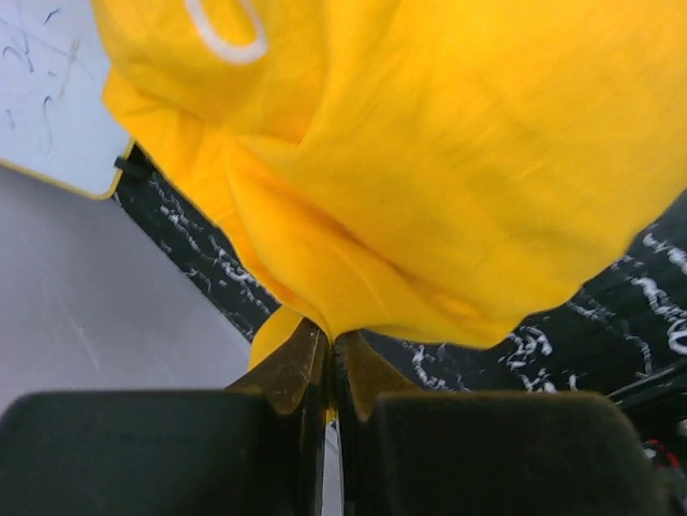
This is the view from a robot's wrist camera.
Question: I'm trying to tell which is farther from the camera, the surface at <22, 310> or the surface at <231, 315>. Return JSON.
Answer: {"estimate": "surface at <231, 315>"}

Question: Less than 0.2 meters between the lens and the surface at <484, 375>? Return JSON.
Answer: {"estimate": false}

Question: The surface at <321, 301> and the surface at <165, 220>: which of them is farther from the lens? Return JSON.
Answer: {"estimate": "surface at <165, 220>"}

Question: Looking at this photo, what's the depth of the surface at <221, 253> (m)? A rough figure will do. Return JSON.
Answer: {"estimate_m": 0.49}

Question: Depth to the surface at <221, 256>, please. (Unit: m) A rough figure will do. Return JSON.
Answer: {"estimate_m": 0.50}

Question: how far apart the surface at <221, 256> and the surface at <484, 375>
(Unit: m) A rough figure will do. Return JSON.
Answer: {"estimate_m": 0.32}

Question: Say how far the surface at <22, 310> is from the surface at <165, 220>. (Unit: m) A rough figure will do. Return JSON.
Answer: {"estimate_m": 0.17}

